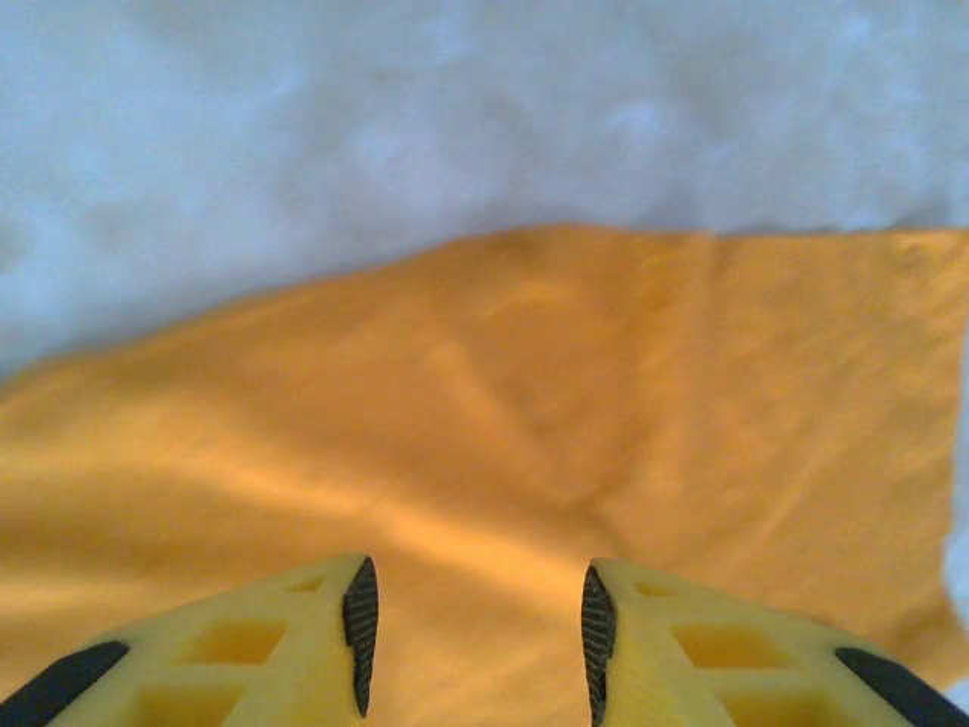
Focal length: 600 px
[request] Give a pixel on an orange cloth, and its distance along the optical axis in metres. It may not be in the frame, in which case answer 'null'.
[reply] (530, 379), 0.171 meters
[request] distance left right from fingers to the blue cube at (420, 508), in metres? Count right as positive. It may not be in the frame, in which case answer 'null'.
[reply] null
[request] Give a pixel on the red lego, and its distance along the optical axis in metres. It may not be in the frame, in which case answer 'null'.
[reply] null
